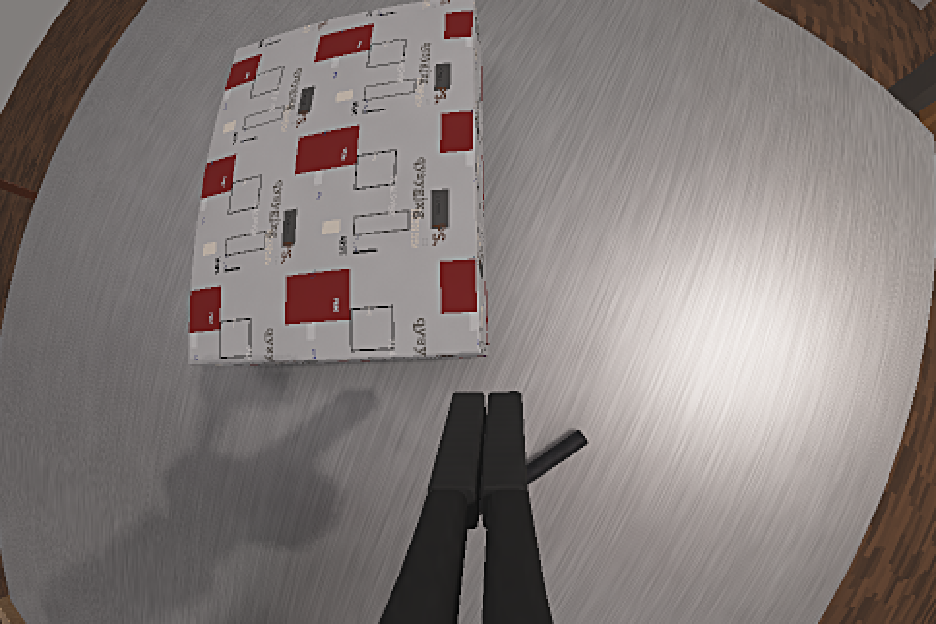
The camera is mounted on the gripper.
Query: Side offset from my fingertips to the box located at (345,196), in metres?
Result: 0.07 left
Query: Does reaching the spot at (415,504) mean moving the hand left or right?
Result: left
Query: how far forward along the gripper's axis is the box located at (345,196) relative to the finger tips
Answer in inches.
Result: 4
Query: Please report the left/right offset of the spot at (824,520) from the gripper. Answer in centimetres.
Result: 24 right
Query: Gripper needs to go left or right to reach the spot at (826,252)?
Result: right
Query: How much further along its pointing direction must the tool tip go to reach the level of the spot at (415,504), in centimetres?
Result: 9
